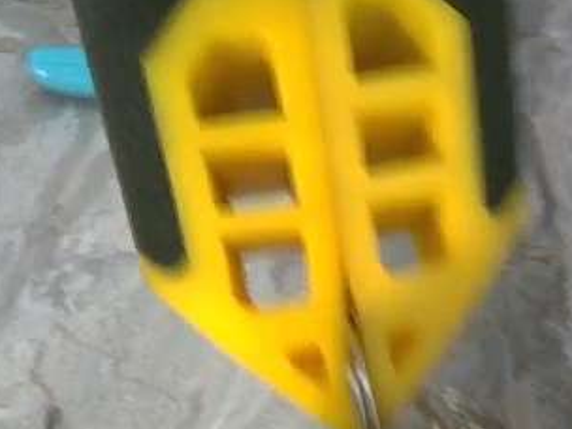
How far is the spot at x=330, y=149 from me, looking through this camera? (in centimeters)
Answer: 9.4 cm
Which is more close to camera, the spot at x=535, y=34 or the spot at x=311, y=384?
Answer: The spot at x=311, y=384
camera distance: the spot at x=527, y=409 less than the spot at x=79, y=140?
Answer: Yep
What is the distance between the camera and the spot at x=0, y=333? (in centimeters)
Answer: 28.5 cm
